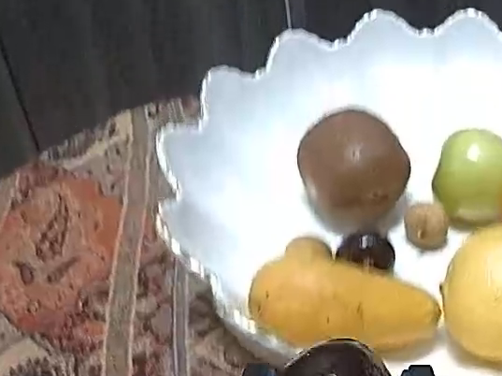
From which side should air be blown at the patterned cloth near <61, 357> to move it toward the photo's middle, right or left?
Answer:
left
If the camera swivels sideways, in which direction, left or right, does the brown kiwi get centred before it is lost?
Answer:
right
